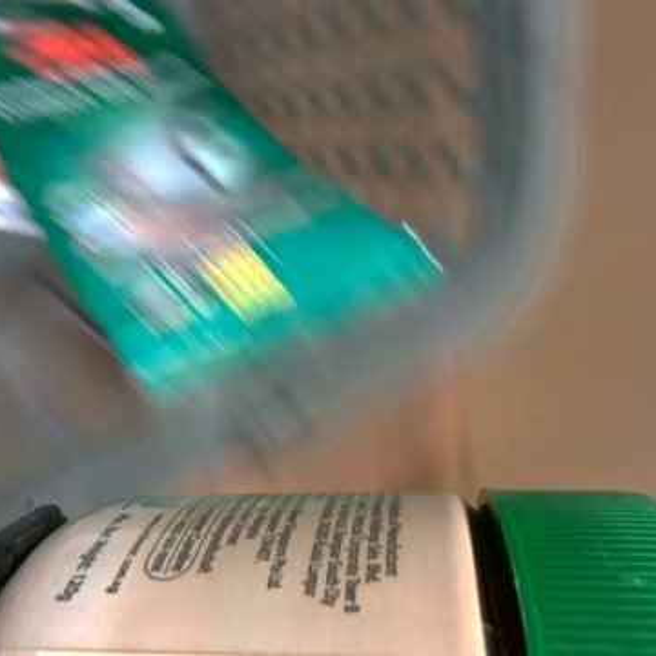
Which horizontal direction does the green packet near (179, 219) take toward the ribbed green cap near (625, 580) in this image, right or left? Answer in JSON.
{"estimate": "right"}
Which is true of the ribbed green cap near (625, 580) compared with the green packet near (179, 219): it is farther from the camera, or it is closer to the camera? Answer in JSON.
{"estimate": "closer"}
Quick one: in the image, is the green packet near (179, 219) down or up from the ribbed green cap near (625, 580)? Answer in JSON.
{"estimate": "up"}
